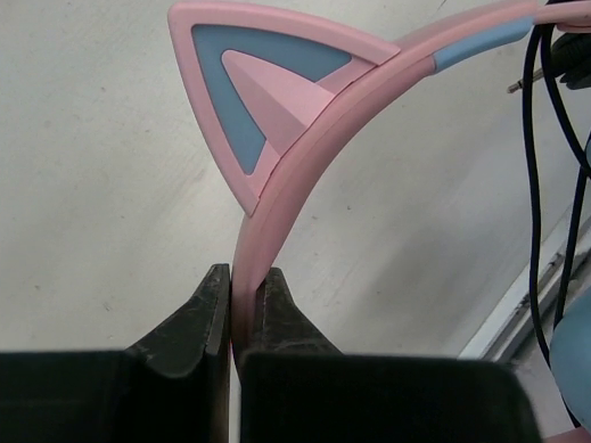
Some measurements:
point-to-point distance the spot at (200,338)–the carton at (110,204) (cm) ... no carton visible
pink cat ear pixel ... (263,87)
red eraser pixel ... not in this picture
